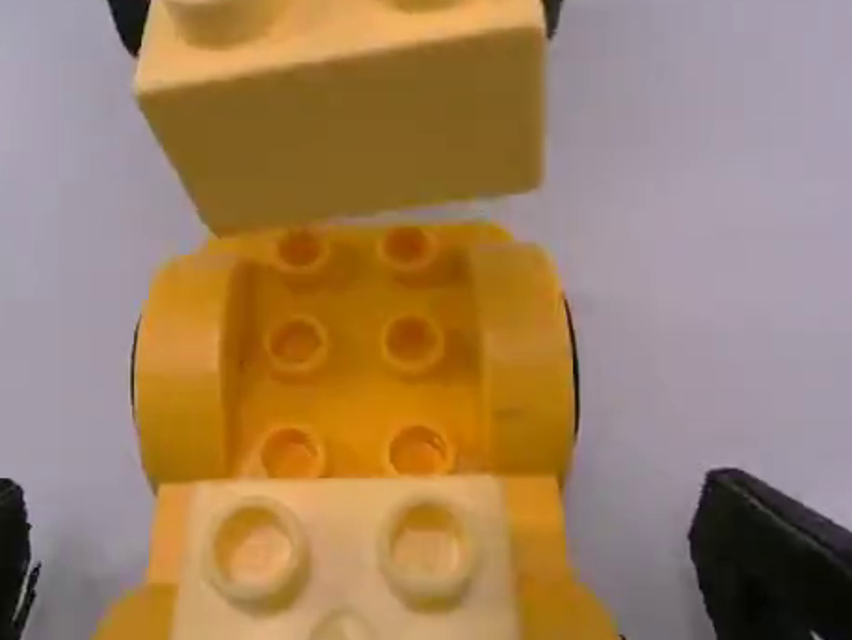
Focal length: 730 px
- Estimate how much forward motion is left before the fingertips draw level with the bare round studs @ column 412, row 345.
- 14 mm.
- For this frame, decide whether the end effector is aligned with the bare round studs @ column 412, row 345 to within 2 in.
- Yes.
